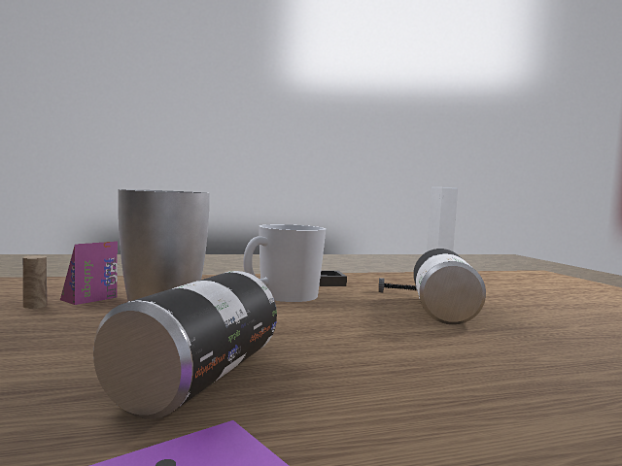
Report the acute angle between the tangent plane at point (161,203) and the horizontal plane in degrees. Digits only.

89

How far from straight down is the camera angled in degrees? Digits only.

85

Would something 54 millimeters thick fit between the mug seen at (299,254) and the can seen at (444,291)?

yes

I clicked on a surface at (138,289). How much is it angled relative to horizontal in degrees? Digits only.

81

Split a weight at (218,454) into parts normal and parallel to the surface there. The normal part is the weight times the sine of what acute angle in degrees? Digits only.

90

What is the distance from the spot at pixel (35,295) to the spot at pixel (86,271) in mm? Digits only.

51

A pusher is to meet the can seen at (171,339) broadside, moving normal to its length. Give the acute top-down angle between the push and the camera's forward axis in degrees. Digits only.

71

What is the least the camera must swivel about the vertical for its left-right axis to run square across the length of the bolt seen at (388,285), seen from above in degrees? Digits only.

80

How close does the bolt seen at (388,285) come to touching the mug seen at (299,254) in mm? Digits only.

84

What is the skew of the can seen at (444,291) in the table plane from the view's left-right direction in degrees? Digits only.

81

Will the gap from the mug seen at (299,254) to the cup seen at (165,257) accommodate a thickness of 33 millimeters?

yes

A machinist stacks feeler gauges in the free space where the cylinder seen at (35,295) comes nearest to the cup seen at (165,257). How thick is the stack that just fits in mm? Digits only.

98

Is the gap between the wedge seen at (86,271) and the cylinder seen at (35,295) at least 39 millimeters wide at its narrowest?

no

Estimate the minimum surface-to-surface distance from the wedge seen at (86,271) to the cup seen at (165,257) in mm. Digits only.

74

